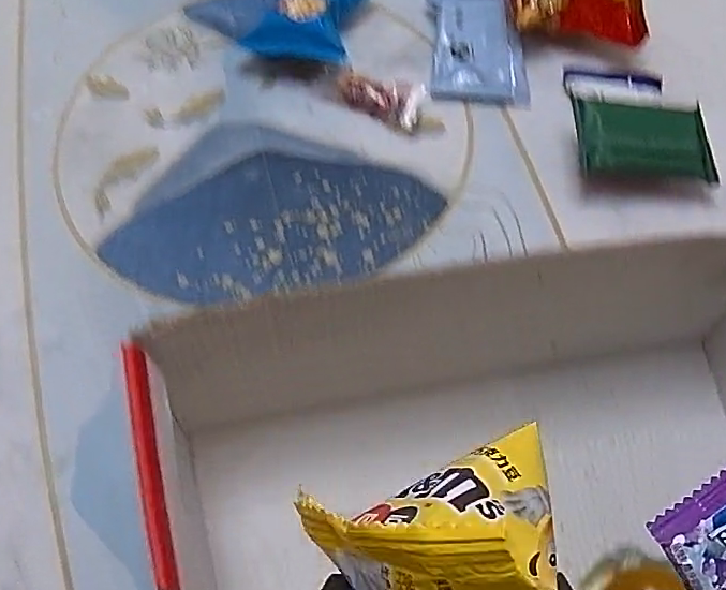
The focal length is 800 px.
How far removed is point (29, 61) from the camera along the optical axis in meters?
0.495

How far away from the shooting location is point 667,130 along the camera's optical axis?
440 millimetres

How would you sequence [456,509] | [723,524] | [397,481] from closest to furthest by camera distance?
[456,509], [723,524], [397,481]

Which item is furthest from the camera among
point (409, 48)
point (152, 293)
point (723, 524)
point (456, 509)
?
point (409, 48)

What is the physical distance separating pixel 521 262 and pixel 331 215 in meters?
0.159

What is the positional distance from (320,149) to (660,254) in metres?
0.217

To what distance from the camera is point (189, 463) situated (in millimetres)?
354

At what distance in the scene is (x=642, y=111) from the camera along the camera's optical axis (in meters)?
0.444

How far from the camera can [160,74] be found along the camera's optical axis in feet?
1.603

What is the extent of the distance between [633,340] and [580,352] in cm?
2.9

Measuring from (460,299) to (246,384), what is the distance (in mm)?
99

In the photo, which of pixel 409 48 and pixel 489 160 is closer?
pixel 489 160

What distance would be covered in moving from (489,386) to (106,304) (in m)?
0.204

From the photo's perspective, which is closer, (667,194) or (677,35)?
(667,194)

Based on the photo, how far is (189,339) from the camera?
0.300 meters

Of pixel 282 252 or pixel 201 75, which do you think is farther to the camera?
pixel 201 75

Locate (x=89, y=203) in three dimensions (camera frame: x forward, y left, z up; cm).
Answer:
(44.2, 15.7, 5.5)

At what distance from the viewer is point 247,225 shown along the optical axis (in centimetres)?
43.6

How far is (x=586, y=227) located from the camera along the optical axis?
0.443m

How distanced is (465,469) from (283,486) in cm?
23.9

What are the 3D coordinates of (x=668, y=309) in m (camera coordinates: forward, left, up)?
(0.363, -0.145, -0.005)

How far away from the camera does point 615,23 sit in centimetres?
47.6

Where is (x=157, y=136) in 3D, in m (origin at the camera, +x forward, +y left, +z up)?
(0.464, 0.123, 0.096)
